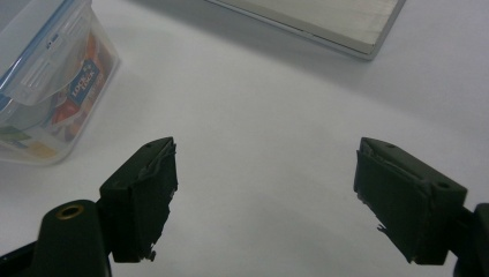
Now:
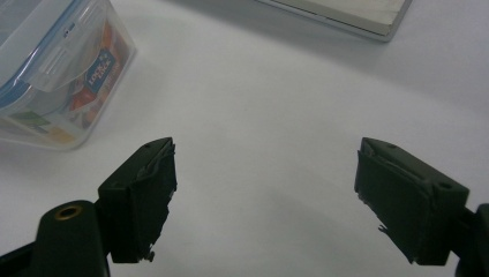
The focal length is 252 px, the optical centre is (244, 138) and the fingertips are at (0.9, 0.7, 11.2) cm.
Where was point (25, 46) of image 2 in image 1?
[6, 58]
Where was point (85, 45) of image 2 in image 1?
[69, 56]
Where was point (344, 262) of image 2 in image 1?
[338, 268]
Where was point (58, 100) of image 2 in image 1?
[40, 114]
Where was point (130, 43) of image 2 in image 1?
[114, 53]
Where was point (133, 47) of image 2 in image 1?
[116, 58]
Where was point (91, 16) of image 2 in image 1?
[75, 27]
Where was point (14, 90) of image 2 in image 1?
out of view
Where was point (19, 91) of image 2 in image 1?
out of view
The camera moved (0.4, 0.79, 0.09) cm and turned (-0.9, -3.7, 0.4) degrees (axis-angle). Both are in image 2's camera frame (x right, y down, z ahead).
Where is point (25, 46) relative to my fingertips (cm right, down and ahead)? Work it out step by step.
Same point in image 1: (6, 58)
Lens distortion: small
Without the rotation = (6, 58) rotated by (0.9, 3.7, -0.4) degrees = (33, 60)
Shift in y = 60 - 46 = 14 px
Pixels from centre = 60 - 138 = -78 px
Depth = (focal length · move down - pixels from centre · move ahead) / shift = (252 · 0.79 - (-78) · 0.09) / 14 = (199.08 - (-7.02)) / 14 = 206.1 / 14 = 14.7 cm
Right of the camera = (x - centre x) · depth / focal length = (25 - 244) · 14.7 / 252 = -12.8 cm
Down from the camera = (y - centre y) · depth / focal length = (46 - 138) · 14.7 / 252 = -5.4 cm
Offset = (right, down, depth) - fingertips = (-12.8, -5.4, 14.7) - (0.9, 0.7, 11.2) = (-13.7, -6.1, 3.5) cm
Between the fingers? no
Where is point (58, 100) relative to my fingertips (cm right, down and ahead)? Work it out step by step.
Same point in image 1: (40, 114)
Lens distortion: small, but there's too little parallax to triangulate reliably
Estimated depth ≈ 16.9 cm
Right of the camera = (x - centre x) · depth / focal length = (58 - 244) · 16.9 / 252 = -12.5 cm
Down from the camera = (y - centre y) · depth / focal length = (100 - 138) · 16.9 / 252 = -2.5 cm
Offset = (right, down, depth) - fingertips = (-12.5, -2.5, 16.9) - (0.9, 0.7, 11.2) = (-13.4, -3.2, 5.7) cm
Between the fingers? no
